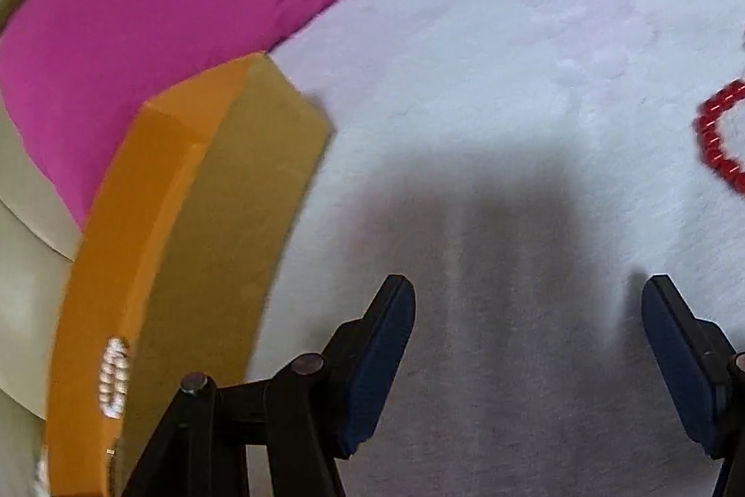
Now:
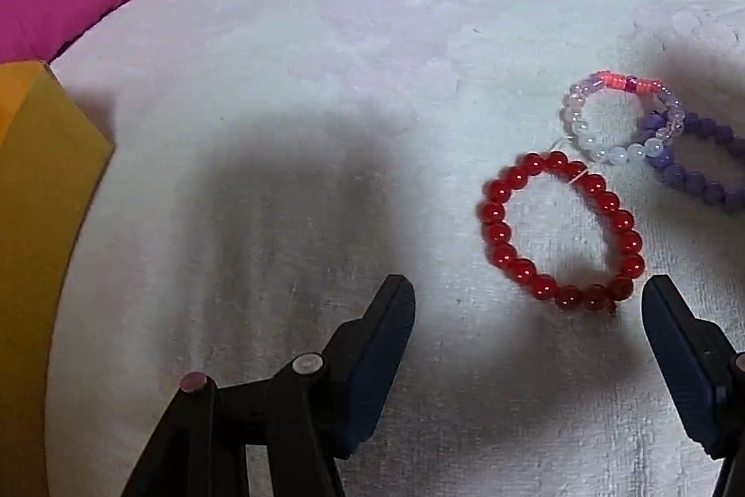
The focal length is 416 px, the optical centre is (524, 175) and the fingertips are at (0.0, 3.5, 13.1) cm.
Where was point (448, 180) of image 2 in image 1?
[667, 106]
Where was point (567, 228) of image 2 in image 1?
out of view
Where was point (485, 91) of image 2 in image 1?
[678, 35]
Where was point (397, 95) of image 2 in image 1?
[606, 47]
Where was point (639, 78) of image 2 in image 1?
out of view
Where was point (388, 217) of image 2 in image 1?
[625, 139]
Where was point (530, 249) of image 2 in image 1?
out of view
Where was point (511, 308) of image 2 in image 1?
[737, 202]
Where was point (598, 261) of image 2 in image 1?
out of view
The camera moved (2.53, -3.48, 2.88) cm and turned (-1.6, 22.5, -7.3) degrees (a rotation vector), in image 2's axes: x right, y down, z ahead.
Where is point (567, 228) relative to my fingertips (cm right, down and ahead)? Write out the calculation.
Same point in image 1: out of view, so can't triangulate
Depth by eye ~ 14.8 cm
Right of the camera = (x - centre x) * depth / focal length = (567 - 524) * 14.8 / 416 = 1.5 cm
Down from the camera = (y - centre y) * depth / focal length = (228 - 175) * 14.8 / 416 = 1.9 cm
Offset = (right, down, depth) - fingertips = (1.5, 1.9, 14.8) - (0.0, 3.5, 13.1) = (1.5, -1.6, 1.7) cm
Between the fingers? no
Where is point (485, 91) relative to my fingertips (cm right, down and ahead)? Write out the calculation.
Same point in image 1: (678, 35)
Lens distortion: too large to triangulate
Depth by eye ~ 17.9 cm
Right of the camera = (x - centre x) * depth / focal length = (485 - 524) * 17.9 / 416 = -1.7 cm
Down from the camera = (y - centre y) * depth / focal length = (91 - 175) * 17.9 / 416 = -3.6 cm
Offset = (right, down, depth) - fingertips = (-1.7, -3.6, 17.9) - (0.0, 3.5, 13.1) = (-1.7, -7.1, 4.8) cm
Between the fingers? no
